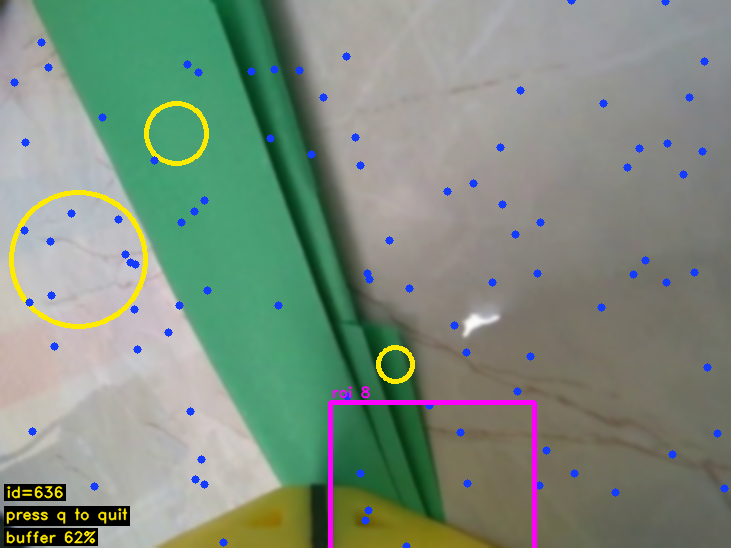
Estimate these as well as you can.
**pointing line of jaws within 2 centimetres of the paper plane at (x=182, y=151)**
no

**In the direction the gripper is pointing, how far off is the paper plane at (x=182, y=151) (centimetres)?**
around 2.0 centimetres

